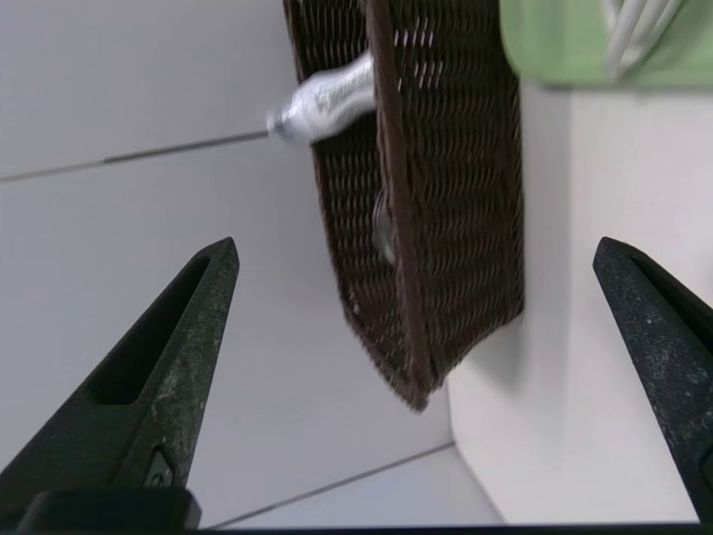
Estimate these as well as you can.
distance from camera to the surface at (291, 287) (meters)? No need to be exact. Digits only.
0.47
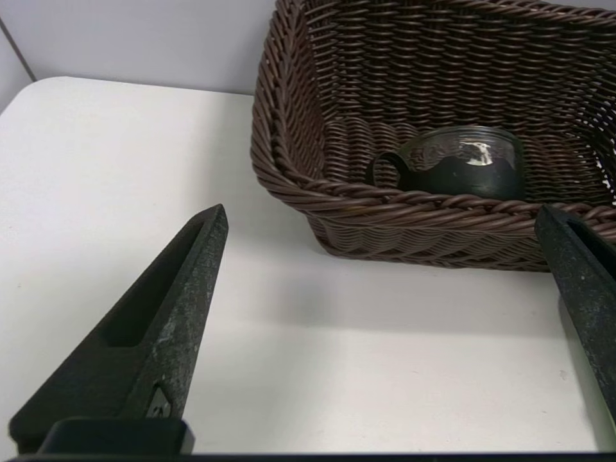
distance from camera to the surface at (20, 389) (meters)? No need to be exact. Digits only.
0.23
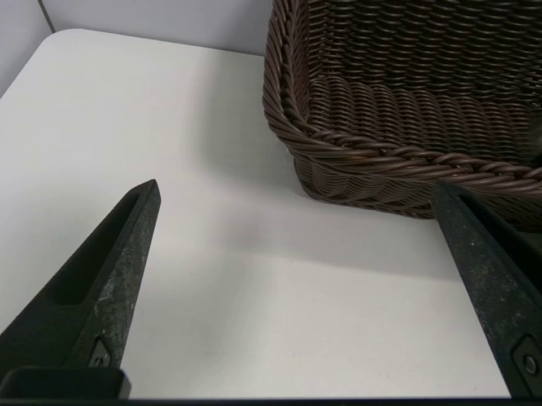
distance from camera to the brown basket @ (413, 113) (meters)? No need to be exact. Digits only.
0.32
